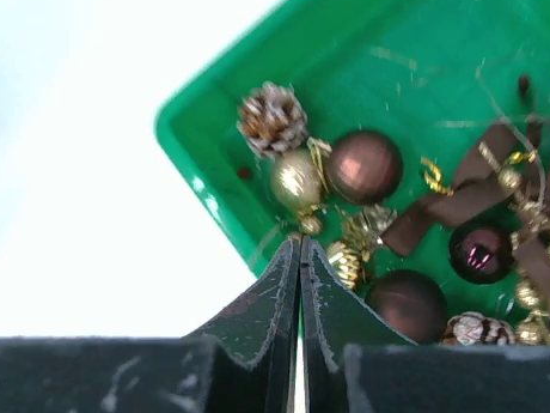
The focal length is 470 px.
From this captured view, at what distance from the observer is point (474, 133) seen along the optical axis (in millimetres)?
285

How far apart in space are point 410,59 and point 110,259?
253 mm

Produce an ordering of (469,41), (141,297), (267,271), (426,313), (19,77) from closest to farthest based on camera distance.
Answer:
(267,271), (426,313), (469,41), (141,297), (19,77)

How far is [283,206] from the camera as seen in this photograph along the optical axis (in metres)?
0.31

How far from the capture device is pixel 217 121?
310mm

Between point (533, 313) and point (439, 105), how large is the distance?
0.14m

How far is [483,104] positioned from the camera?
28.6 cm

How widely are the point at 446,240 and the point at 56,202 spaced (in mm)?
285

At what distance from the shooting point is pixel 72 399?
0.109ft

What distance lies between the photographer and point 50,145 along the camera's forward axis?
0.38m

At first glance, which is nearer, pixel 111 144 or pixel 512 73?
pixel 512 73

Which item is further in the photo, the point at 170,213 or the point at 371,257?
the point at 170,213

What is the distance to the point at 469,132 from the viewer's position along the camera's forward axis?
0.29 m

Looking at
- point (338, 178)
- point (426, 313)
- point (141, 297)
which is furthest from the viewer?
point (141, 297)

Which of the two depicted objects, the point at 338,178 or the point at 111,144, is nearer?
the point at 338,178

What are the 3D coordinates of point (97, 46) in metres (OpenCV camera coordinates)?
(-0.141, -0.128, 0.379)

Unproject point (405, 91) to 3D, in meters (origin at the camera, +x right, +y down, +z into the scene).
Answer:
(0.087, -0.076, 0.301)

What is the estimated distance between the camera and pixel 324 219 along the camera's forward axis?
300 millimetres

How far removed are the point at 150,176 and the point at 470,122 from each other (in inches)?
8.89

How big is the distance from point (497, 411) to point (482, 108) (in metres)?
0.29

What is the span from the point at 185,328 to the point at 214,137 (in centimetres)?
13.1

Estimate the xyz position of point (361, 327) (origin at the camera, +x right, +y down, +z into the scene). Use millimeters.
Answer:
(15, 21, 82)

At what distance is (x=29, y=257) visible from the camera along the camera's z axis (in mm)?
369
